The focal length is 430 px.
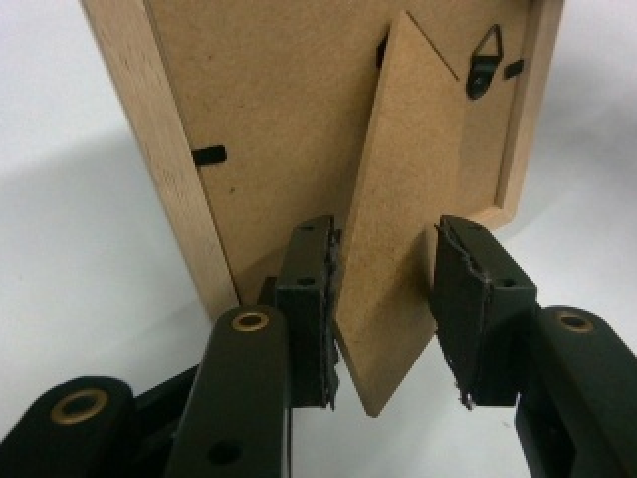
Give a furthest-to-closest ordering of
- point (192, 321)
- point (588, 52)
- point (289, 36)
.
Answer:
point (588, 52) > point (192, 321) > point (289, 36)

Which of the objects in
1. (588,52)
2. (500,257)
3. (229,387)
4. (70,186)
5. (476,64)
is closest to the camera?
(229,387)

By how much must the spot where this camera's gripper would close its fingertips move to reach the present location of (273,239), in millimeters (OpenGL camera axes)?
(-24, -5, -11)

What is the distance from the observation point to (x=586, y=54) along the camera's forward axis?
0.802 feet

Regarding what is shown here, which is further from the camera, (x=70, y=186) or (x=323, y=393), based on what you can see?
(x=70, y=186)

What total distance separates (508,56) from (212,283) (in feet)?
0.372

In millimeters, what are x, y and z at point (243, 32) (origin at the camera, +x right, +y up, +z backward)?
(-17, 47, -99)

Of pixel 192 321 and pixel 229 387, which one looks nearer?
pixel 229 387

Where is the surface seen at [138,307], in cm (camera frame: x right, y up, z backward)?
(-6.0, -2.3, -14.8)

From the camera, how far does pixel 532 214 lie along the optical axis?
7.16 inches

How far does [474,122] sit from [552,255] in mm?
73

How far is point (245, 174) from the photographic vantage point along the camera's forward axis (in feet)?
0.385

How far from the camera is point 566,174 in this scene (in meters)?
0.196

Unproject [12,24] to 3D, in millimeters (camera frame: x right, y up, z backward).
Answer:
(-143, 100, -211)

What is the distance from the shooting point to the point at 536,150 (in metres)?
0.202

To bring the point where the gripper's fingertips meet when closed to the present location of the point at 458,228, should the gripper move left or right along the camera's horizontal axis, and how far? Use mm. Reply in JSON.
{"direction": "right", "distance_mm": 18}

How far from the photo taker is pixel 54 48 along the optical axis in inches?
8.12

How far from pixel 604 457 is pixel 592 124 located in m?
0.218

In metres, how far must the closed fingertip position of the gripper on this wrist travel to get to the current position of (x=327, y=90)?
0.037

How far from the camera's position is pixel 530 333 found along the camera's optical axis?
69mm

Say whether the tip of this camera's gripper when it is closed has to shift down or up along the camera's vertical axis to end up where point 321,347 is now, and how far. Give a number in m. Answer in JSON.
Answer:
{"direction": "down", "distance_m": 0.023}

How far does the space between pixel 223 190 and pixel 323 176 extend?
0.026 m

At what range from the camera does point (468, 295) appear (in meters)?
0.078

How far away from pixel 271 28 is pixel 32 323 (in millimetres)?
118

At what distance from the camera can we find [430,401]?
13.9 centimetres

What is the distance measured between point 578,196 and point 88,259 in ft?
0.667

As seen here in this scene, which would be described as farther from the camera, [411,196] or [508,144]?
[508,144]
